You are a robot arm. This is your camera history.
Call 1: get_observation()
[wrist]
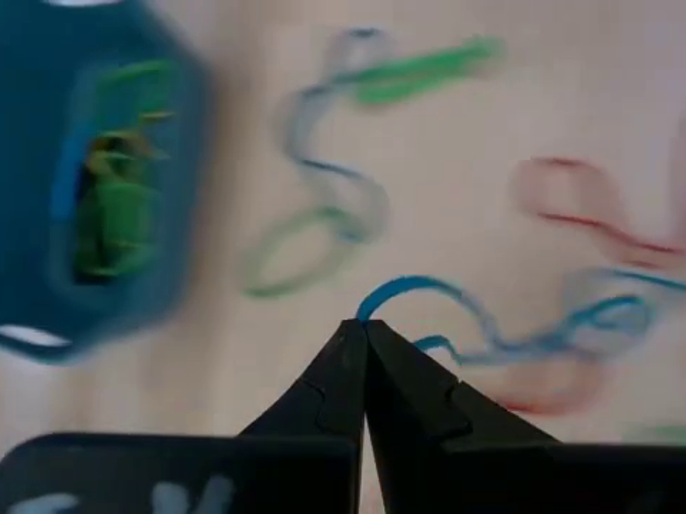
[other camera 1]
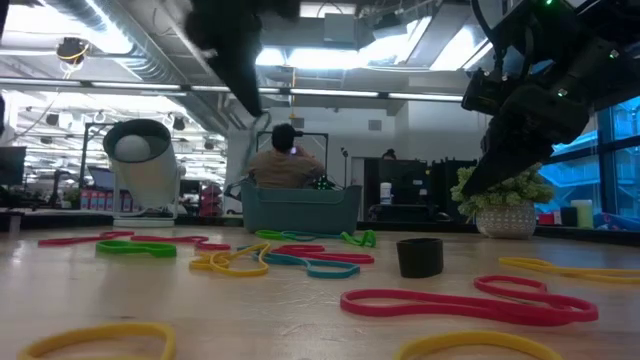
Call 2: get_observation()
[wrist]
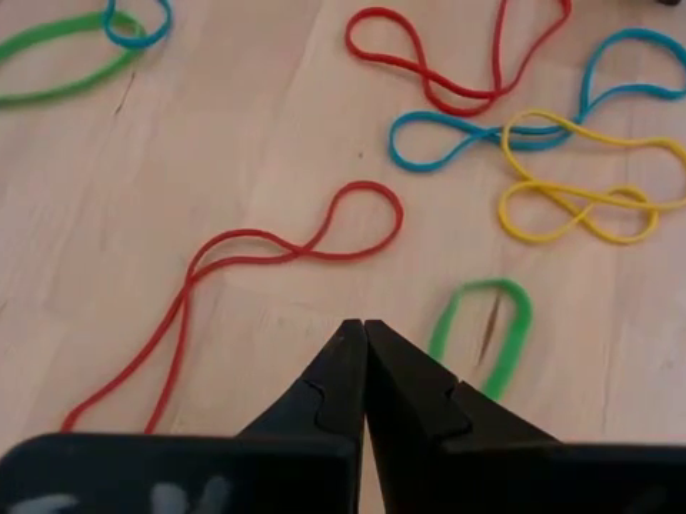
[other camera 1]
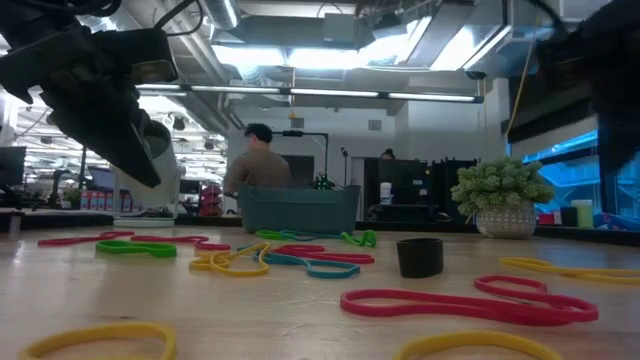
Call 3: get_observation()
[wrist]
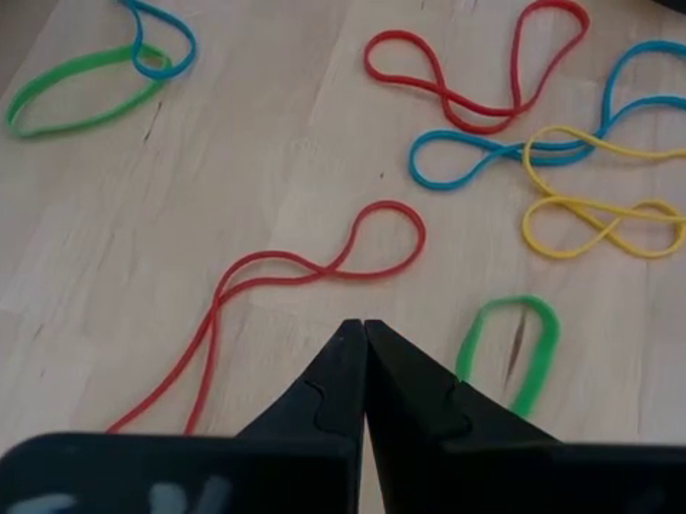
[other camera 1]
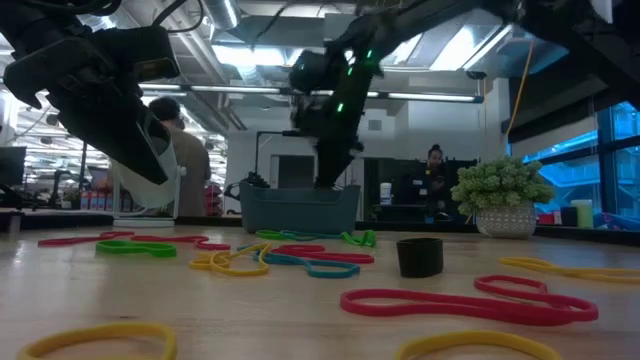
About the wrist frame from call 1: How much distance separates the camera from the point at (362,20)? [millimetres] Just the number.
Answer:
263
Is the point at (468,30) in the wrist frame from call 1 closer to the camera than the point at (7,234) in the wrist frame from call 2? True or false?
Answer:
False.
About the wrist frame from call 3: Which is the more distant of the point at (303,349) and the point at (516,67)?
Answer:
point at (516,67)
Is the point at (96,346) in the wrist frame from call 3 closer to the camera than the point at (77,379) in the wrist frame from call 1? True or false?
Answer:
True.
